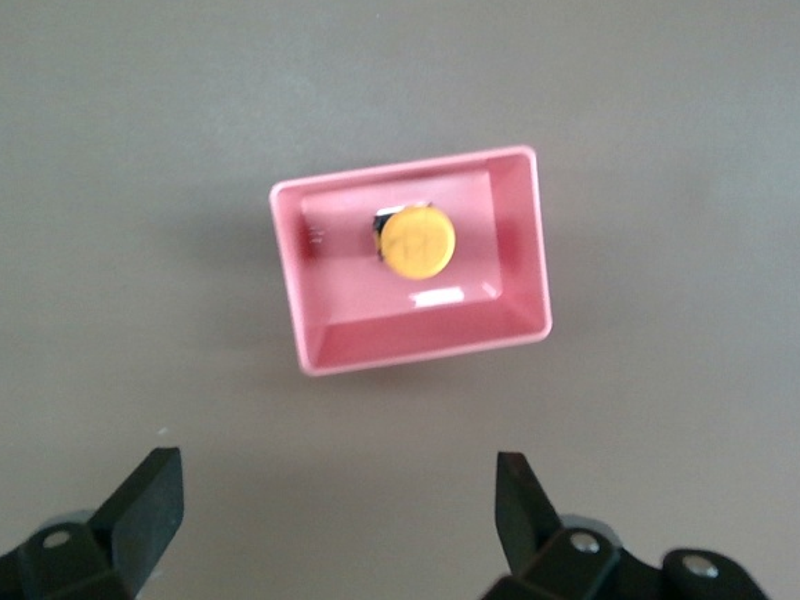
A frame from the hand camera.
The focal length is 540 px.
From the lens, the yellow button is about 0.28 m away.
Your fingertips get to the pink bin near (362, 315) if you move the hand 0.00 m right, 0.00 m up and 0.21 m forward.
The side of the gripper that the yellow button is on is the right.
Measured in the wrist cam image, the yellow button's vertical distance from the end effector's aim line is 0.06 m up.
